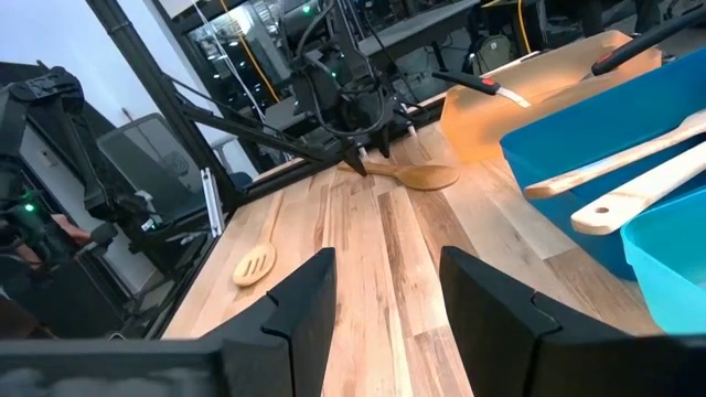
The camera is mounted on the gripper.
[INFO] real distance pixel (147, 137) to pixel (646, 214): 307.9 centimeters
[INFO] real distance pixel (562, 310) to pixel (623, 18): 345.3 centimeters
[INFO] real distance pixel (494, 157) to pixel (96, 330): 327.7 centimeters
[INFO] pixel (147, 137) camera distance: 267.0 centimeters
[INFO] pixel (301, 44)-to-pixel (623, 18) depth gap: 216.2 centimeters
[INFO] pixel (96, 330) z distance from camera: 268.1 centimeters
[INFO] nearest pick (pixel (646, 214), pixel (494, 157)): pixel (646, 214)
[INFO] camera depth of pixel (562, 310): 6.6 centimeters
